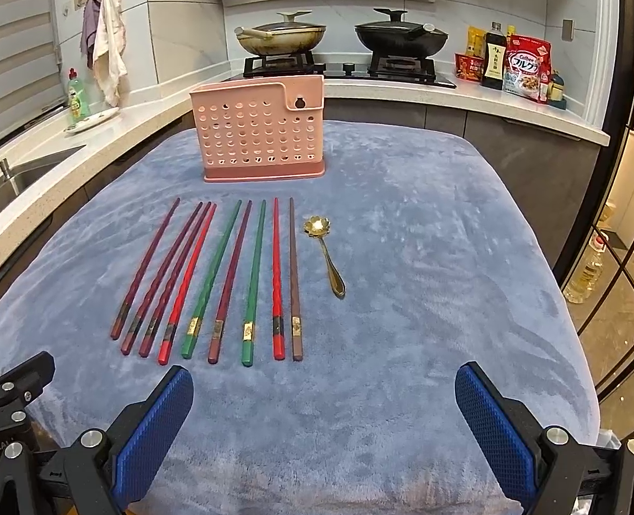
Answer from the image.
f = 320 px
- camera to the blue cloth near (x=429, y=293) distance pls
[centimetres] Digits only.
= 28.9
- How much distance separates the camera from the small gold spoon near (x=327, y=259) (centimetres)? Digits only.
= 32.9
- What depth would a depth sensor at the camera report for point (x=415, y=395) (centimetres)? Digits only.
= 21.3
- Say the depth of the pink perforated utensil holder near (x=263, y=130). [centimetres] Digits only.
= 42.3
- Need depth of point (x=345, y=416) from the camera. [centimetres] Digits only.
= 20.3
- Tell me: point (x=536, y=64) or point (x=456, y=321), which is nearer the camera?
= point (x=456, y=321)
